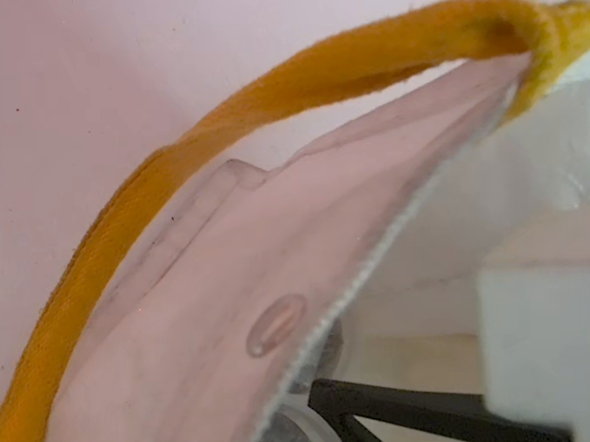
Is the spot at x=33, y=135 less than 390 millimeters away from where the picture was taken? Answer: Yes.
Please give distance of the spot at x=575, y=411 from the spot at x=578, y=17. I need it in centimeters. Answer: 6.5 centimeters.
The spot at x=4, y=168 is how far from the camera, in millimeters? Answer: 293 millimeters.
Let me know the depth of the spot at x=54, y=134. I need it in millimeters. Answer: 315 millimeters.
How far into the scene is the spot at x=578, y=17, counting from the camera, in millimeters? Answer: 129 millimeters.
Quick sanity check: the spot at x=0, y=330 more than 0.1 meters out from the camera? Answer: Yes.
